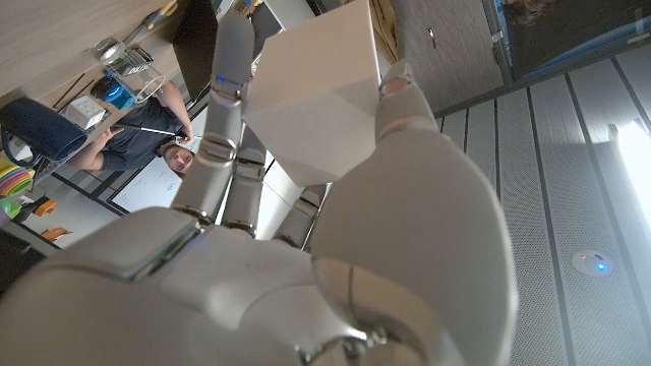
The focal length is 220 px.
Input: How far back from the lens is point (459,66)? Tell me briefly.
Output: The estimated depth of point (459,66) from the camera is 179cm.
Input: I'd like the distance from the camera to point (539,170). Tell me briefly.
Output: The distance from the camera to point (539,170) is 130cm.
Input: Find the real distance, not the image one, between point (60,68) and point (586,136). Tell me briefly.
Output: Point (586,136) lies at a distance from point (60,68) of about 215cm.
Input: how about point (94,189), is it farther than 100cm from the camera
Reply YES or NO.
Output: YES.
